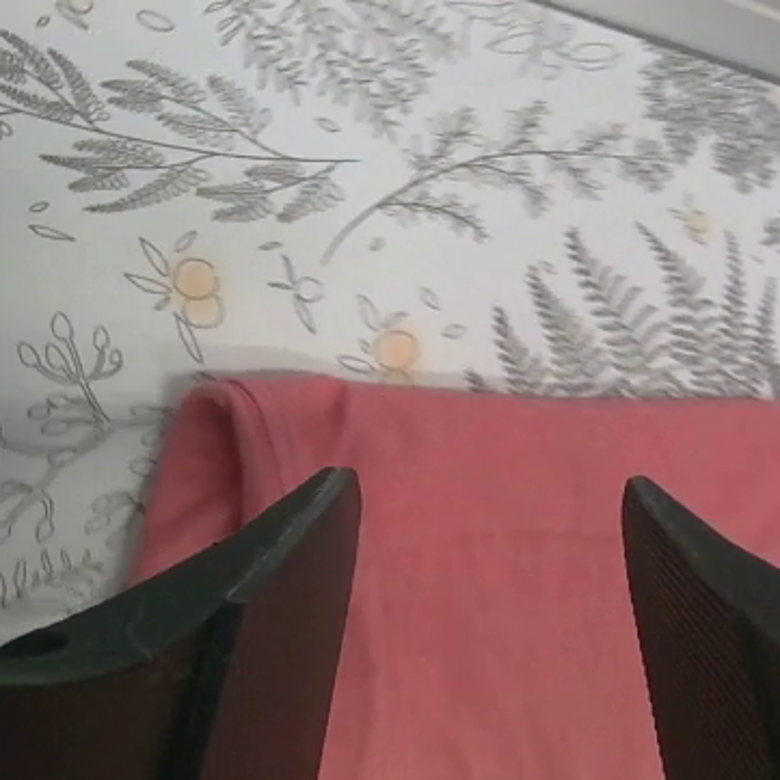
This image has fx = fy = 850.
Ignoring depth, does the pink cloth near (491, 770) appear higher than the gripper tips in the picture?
No.
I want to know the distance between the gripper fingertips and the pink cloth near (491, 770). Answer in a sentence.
From the fingertips, the distance to the pink cloth near (491, 770) comes to 15.0 cm.
